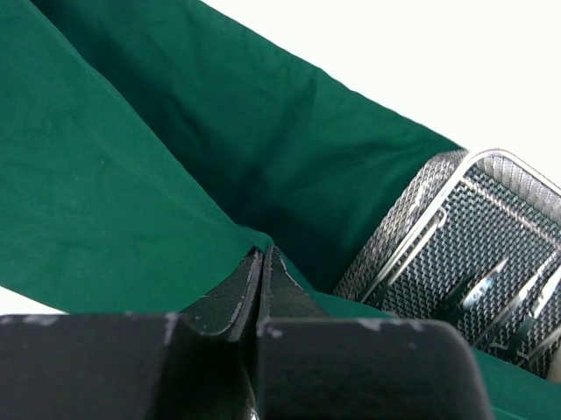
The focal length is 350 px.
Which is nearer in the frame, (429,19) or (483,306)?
(429,19)

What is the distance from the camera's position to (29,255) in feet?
1.011

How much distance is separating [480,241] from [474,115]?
0.376 ft

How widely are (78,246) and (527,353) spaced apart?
45.4 cm

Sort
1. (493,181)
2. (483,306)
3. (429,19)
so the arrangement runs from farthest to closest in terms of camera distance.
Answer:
(483,306), (493,181), (429,19)

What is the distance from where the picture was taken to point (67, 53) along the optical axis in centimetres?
25.7

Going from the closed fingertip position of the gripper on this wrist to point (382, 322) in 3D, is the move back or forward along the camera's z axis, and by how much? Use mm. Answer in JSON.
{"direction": "back", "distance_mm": 116}

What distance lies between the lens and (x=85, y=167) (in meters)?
0.289

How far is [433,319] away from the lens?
33.9 cm

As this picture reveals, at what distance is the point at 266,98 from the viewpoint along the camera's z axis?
277mm

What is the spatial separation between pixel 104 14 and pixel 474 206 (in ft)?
1.140

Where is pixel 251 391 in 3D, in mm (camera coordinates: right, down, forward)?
(-6, 39, 74)

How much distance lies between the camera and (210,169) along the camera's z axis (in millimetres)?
292

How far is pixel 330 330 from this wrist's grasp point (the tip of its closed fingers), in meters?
0.117

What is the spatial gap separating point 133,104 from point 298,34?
5.65 inches

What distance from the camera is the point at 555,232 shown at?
0.320 meters

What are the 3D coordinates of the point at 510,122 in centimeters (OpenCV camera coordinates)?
(20.0, -7.9, 29.3)

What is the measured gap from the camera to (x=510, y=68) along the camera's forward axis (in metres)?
0.282

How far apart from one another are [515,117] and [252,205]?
0.239 metres

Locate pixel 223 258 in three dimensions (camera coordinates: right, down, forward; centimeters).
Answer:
(-4.8, 3.9, 29.8)

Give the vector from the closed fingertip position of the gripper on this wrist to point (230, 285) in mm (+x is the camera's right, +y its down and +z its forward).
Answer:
(-9, 3, -52)

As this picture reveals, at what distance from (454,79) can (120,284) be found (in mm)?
343

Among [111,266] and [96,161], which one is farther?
[111,266]

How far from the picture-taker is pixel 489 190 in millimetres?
307

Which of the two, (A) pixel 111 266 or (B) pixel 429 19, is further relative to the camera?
(A) pixel 111 266

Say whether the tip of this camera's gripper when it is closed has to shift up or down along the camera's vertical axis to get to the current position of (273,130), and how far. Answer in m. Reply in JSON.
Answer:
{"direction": "up", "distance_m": 0.085}

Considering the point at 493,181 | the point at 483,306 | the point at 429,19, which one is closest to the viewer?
the point at 429,19
